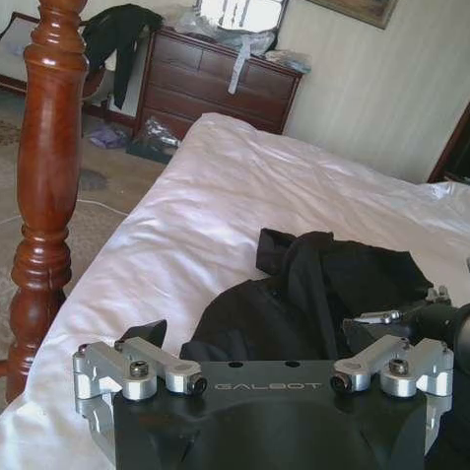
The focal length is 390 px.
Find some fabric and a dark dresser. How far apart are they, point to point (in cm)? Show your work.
Fabric: at (236, 179), depth ≈ 96.9 cm
Dark dresser: at (188, 70), depth ≈ 290.2 cm
Offset in the image plane ≈ 117.3 cm
Depth offset = 290.2 - 96.9 = 193.3 cm
Distance = sqrt(offset in the image plane^2 + depth offset^2) = sqrt(117.3^2 + 193.3^2) = 226.1 cm
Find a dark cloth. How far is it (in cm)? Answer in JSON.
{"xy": [116, 27], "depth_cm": 248.0}
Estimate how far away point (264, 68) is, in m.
2.883
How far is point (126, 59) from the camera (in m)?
2.552
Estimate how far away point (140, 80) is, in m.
3.099
